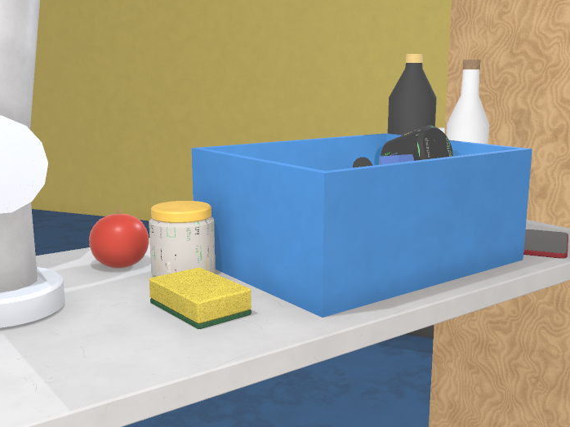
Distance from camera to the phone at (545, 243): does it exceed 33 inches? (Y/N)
Y.
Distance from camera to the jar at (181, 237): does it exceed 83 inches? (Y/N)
N.
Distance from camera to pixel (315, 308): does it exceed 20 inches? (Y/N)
Y.
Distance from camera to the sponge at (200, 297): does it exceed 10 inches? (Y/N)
Y.
